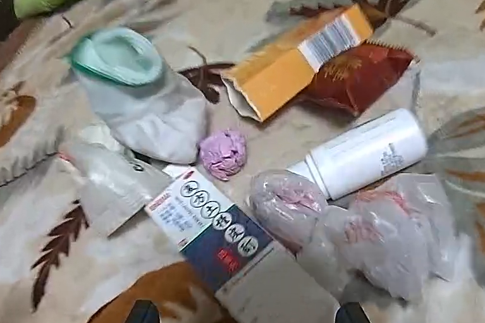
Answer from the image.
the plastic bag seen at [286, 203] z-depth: 17 cm
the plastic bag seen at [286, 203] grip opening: 4 cm
